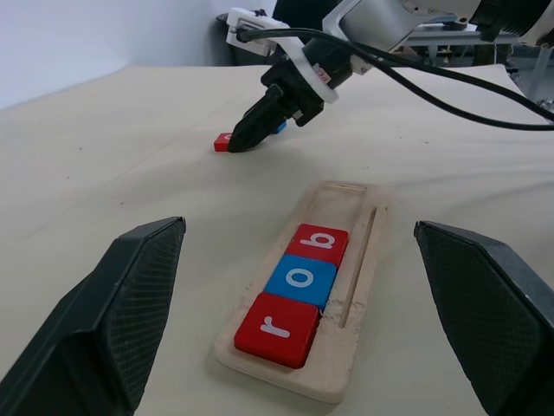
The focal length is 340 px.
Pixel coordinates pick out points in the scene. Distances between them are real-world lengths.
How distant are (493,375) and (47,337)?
8.3 centimetres

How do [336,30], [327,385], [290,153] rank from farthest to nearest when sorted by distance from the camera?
[290,153] → [336,30] → [327,385]

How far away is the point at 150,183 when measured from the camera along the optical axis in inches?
13.14

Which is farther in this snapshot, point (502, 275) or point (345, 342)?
point (345, 342)

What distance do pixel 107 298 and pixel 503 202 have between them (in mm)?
297

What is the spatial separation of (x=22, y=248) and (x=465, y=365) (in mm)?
297

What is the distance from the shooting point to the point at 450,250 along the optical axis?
85 mm

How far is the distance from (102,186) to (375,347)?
0.289 metres

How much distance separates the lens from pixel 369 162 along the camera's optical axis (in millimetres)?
338

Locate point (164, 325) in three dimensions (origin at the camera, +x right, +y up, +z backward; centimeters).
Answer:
(-2.8, -2.8, -8.4)

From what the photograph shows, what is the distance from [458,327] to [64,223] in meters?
0.302

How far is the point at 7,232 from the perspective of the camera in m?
0.275

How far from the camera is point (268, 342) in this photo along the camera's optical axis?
153 millimetres

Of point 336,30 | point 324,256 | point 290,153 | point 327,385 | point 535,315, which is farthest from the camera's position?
point 290,153

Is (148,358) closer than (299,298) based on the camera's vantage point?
Yes

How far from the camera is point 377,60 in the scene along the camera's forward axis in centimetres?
27.1

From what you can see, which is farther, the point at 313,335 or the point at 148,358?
the point at 313,335

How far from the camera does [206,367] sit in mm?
166

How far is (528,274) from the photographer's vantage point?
0.066m

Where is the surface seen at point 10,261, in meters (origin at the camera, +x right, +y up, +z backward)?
(-0.193, -0.037, -0.243)

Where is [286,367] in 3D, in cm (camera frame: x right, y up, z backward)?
(0.4, -7.0, -15.0)

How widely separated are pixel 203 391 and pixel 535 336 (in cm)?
13.9

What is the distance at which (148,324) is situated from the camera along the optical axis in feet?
0.242
